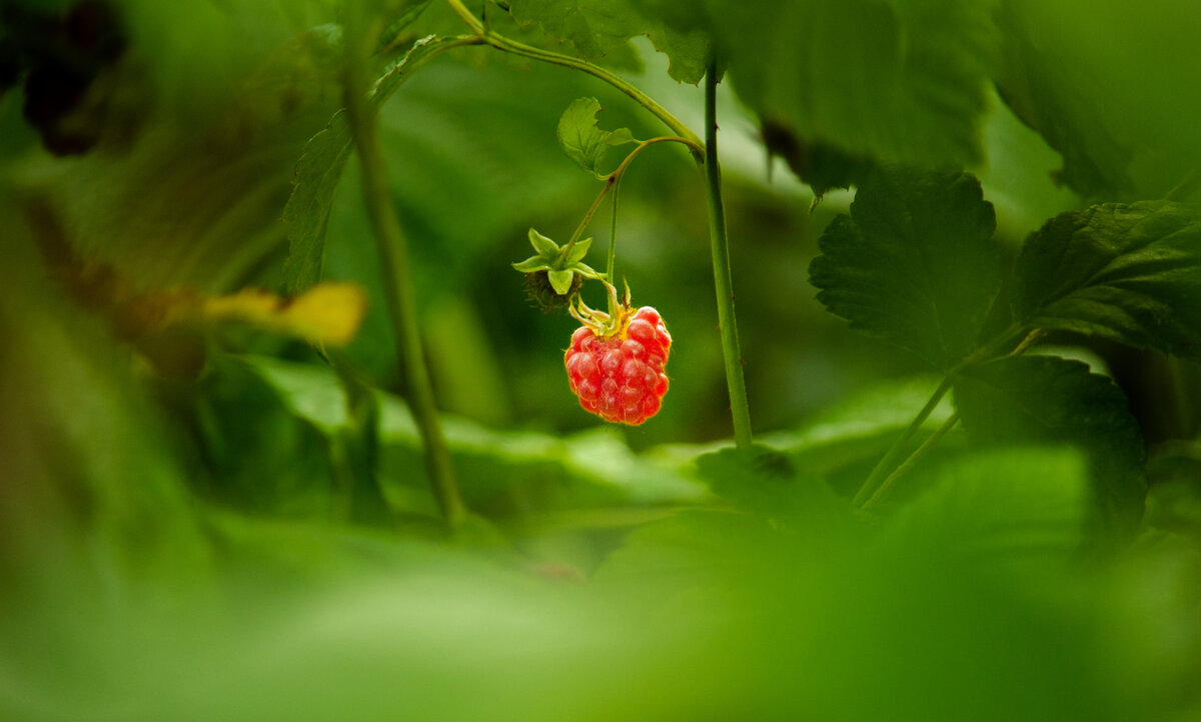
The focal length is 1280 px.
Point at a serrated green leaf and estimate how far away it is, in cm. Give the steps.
Pixel: (913, 263)
Edges: (882, 172), (947, 367)
Size in pixels = √((947 − 882)² + (367 − 172)²) = 206 px
Real size ≈ 3.0 cm
Distance = focal length × real size / size in pixels = 1280 × 3.0 / 206 = 18.6 cm
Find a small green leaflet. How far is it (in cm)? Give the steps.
Pixel: (328, 175)
Edges: (284, 288), (421, 38)
Size in pixels = √((421 − 284)² + (288 − 38)²) = 285 px
Real size ≈ 4.5 cm
Distance = focal length × real size / size in pixels = 1280 × 4.5 / 285 = 20.2 cm
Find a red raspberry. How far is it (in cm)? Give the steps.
Pixel: (621, 369)
Edges: (584, 409), (662, 318)
Size in pixels = √((662 − 584)² + (409 − 318)²) = 120 px
Real size ≈ 2.1 cm
Distance = focal length × real size / size in pixels = 1280 × 2.1 / 120 = 22.4 cm
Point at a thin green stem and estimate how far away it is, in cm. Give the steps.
Pixel: (725, 270)
Edges: (710, 65), (743, 447)
Size in pixels = √((743 − 710)² + (447 − 65)²) = 383 px
Real size ≈ 5.7 cm
Distance = focal length × real size / size in pixels = 1280 × 5.7 / 383 = 19.0 cm
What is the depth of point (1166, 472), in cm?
24.8
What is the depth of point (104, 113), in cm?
26.1
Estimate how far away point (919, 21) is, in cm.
14.8
